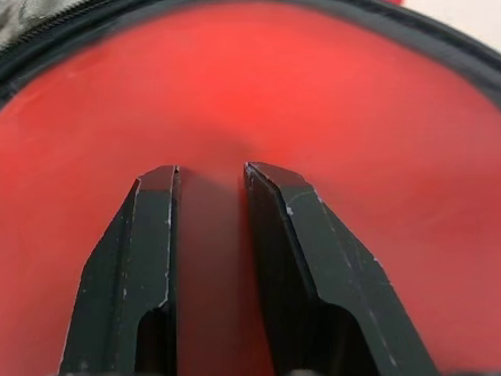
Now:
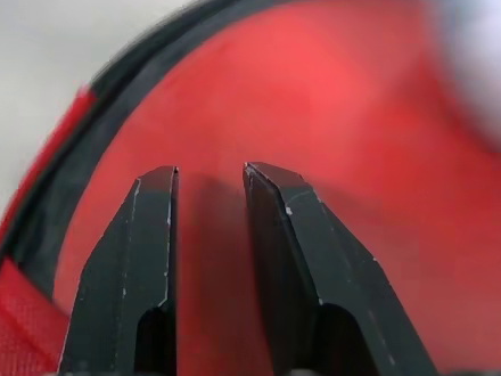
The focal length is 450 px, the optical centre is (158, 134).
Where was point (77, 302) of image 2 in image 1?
on the gripper
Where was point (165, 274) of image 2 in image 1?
on the gripper
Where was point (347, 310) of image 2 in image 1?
on the gripper
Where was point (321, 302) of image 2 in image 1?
on the gripper
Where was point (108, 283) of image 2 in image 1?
on the gripper
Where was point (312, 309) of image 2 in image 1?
on the gripper
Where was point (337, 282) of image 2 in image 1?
on the gripper
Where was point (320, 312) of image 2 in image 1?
on the gripper
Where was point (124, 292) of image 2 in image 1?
on the gripper
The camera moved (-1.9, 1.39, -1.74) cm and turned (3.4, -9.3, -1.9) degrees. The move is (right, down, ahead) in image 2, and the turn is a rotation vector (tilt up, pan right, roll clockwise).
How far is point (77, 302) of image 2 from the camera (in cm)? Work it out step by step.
Match in image 1: it moves with the camera, so can't triangulate
Depth ≈ 6.3 cm
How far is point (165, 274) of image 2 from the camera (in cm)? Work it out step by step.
Match in image 1: it moves with the camera, so can't triangulate
Depth ≈ 6.5 cm
